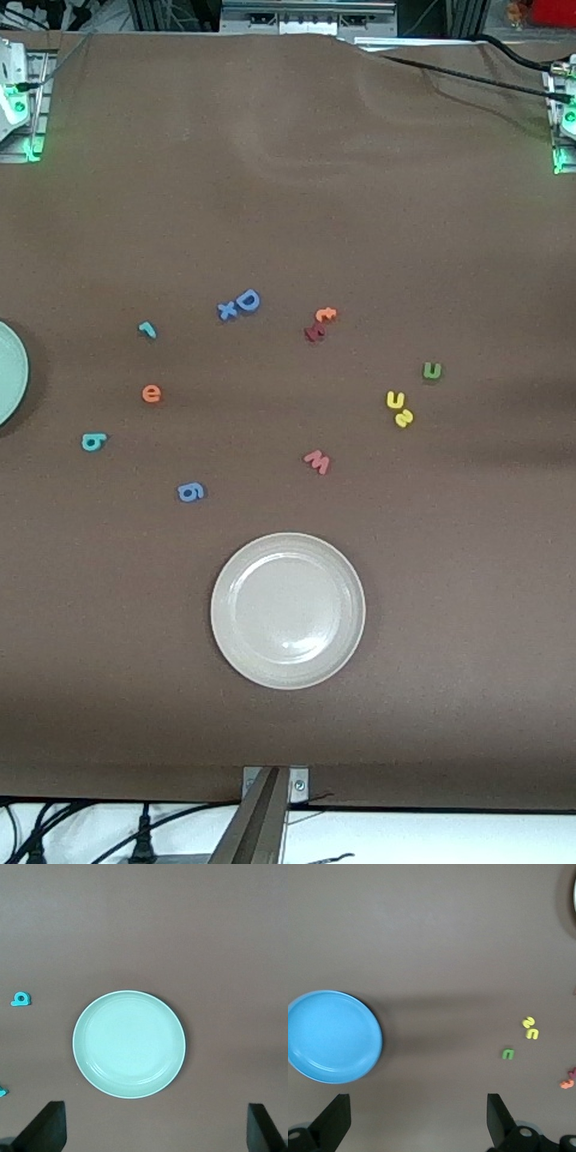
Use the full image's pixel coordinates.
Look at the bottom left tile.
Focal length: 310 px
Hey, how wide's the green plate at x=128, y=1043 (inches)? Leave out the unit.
7.8

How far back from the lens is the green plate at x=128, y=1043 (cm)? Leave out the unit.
56.4

